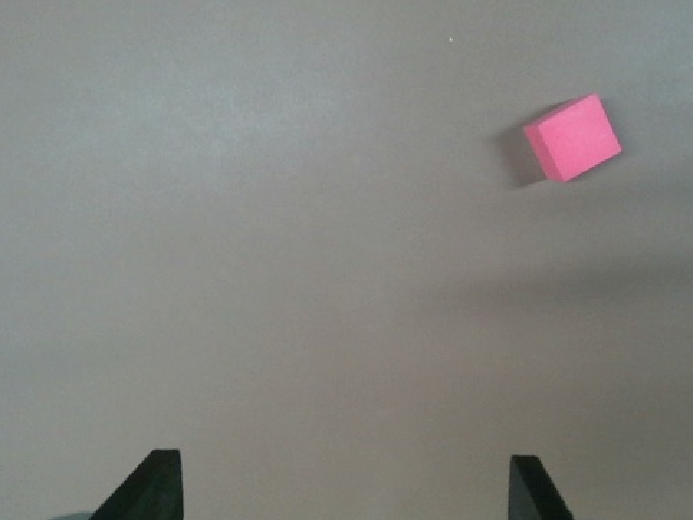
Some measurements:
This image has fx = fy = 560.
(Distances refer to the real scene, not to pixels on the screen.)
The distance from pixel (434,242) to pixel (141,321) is 34 centimetres.
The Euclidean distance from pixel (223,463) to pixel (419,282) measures 32 centimetres.
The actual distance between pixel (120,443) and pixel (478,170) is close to 53 centimetres.
